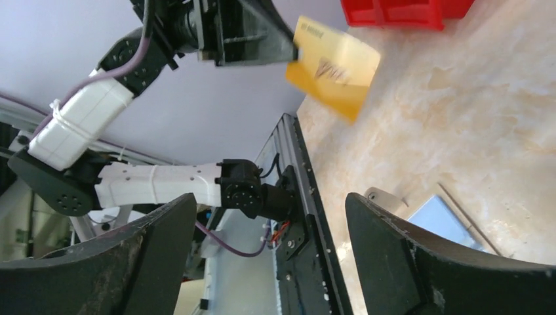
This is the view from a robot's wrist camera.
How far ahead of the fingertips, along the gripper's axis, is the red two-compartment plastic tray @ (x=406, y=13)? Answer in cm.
28.7 centimeters.

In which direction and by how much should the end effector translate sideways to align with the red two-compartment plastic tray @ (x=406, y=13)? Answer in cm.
Right: 16.6 centimeters.

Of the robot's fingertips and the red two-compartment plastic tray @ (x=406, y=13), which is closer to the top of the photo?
The red two-compartment plastic tray @ (x=406, y=13).

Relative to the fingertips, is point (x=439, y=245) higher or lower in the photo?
Lower.

